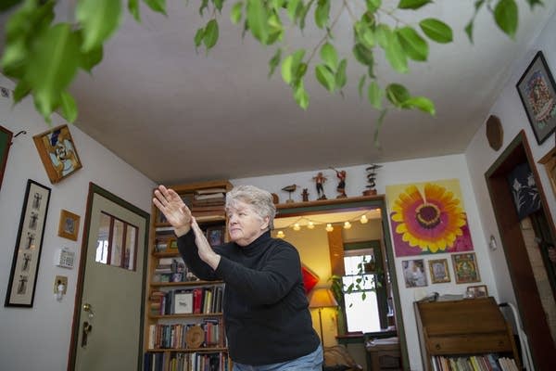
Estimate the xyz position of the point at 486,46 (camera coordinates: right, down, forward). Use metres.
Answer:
(1.42, -0.94, 2.71)

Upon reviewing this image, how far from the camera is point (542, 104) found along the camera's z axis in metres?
2.69

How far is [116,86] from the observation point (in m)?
2.88

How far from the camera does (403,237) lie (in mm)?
4336

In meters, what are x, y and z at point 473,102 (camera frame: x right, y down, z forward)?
(1.67, -0.71, 3.43)

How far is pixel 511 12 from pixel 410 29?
0.14m

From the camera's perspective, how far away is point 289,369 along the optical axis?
1466mm

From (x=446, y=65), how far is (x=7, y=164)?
3.12 metres

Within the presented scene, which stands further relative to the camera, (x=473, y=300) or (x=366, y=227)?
(x=366, y=227)

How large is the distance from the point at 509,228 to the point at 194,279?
3193 millimetres

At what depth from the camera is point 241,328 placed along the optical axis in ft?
5.03

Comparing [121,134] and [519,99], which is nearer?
[519,99]

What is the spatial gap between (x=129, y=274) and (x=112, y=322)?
1.71ft

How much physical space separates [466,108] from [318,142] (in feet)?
4.49

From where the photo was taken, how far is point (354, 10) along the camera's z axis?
2.27 metres

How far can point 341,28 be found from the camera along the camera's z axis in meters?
2.46

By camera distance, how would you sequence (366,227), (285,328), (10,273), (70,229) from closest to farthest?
(285,328), (10,273), (70,229), (366,227)

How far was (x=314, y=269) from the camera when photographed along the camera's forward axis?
24.0 ft

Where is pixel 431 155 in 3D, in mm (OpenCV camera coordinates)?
(1737, -341, 4523)

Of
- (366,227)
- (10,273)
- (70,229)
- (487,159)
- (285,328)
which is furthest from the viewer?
(366,227)

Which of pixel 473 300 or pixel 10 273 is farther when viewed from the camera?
pixel 473 300

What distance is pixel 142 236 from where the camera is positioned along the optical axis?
443 cm

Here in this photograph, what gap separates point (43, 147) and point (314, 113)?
84.3 inches
